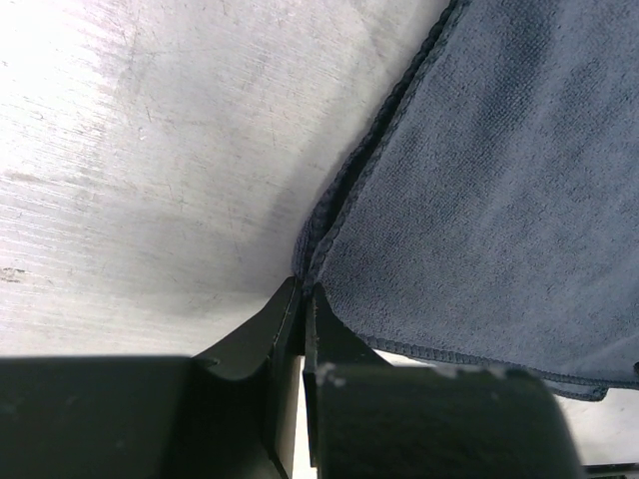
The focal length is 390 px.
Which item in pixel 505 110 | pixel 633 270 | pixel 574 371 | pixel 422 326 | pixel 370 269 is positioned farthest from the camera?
pixel 574 371

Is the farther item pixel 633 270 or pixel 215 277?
pixel 633 270

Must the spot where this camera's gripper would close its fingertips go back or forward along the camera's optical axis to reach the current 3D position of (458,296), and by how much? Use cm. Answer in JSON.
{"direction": "forward", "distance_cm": 2.2}

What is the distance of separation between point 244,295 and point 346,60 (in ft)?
0.289

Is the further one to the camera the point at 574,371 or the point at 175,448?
the point at 574,371

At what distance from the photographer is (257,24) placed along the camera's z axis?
9.7 centimetres

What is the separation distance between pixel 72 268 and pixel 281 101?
0.083 meters

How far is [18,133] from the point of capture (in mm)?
97

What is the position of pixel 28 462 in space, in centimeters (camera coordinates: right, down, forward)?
(-2.1, 1.6, 2.9)

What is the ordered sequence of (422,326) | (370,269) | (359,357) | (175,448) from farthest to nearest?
1. (422,326)
2. (370,269)
3. (359,357)
4. (175,448)

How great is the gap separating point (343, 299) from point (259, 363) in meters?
0.085

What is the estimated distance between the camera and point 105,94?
9.7 centimetres

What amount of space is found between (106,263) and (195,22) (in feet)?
0.253

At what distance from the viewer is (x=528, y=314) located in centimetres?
19.5

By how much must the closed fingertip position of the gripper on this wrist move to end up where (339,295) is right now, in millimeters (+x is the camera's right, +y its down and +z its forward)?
(14, 3, 4)

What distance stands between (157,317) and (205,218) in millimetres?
46

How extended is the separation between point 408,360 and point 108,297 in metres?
0.134

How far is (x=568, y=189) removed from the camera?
15.4 centimetres

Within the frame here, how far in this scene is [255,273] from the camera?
0.469ft

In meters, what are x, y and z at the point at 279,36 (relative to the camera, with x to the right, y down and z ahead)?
(-0.010, -0.053, 0.100)

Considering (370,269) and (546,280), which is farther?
(546,280)

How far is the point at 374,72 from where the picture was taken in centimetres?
11.2

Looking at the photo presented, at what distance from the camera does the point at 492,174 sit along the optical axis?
0.454 ft

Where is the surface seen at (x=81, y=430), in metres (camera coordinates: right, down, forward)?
(-0.018, 0.014, 0.030)

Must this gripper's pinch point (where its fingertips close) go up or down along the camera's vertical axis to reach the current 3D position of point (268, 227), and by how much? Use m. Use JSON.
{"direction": "up", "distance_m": 0.023}

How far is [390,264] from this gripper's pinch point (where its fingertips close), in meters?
0.034

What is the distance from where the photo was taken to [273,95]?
108 mm
